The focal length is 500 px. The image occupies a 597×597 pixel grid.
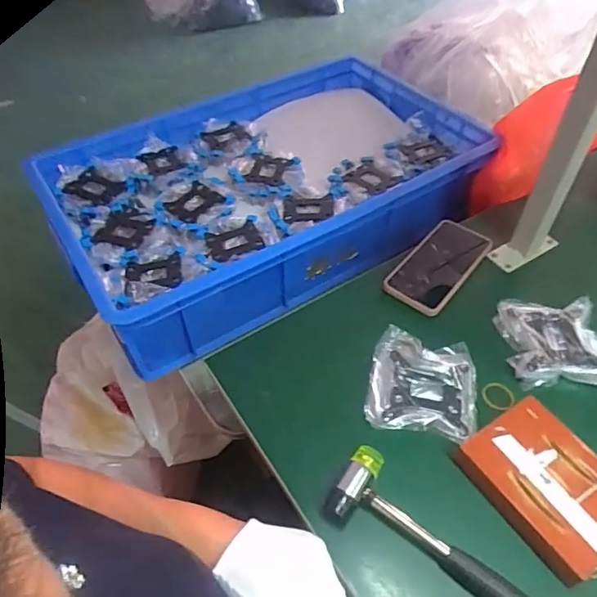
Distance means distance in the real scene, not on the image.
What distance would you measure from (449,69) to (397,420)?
0.692 metres

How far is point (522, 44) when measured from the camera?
83.3 centimetres

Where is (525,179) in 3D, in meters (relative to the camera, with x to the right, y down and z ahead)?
(0.343, -0.180, 0.753)

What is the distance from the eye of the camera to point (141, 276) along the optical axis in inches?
25.02

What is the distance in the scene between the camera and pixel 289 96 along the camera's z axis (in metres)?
0.933

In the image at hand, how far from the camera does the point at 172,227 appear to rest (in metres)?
0.698

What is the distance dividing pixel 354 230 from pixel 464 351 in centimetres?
22.7

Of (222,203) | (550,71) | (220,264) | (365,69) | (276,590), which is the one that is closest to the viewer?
(276,590)

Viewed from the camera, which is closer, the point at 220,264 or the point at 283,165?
the point at 220,264

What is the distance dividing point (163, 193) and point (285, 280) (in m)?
0.236

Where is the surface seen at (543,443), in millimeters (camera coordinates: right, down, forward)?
(233, 138, 475)

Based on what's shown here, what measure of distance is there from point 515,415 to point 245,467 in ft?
1.872

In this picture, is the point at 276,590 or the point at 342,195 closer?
the point at 276,590

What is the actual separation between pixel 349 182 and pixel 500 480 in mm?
476

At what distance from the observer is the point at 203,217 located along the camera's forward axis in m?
0.704

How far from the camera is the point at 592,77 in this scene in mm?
496

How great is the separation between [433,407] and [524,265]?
0.272m

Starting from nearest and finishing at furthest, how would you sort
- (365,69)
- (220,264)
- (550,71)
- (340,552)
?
1. (340,552)
2. (220,264)
3. (550,71)
4. (365,69)

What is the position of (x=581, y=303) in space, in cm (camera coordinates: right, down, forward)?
(33.4, 0.6, 58.9)

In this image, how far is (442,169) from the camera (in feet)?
2.384

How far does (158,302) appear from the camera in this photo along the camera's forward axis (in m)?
0.575

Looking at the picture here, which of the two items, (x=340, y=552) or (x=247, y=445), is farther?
(x=247, y=445)

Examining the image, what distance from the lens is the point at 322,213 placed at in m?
0.715
